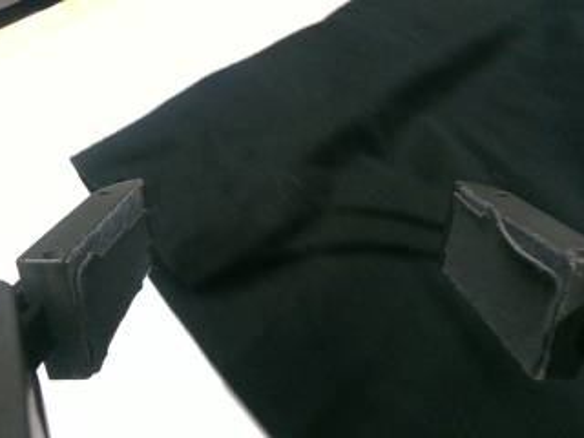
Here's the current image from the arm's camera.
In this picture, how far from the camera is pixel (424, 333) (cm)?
about 13.1cm

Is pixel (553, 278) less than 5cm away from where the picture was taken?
no

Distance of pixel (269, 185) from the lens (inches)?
about 6.5in

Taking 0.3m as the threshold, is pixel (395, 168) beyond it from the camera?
no

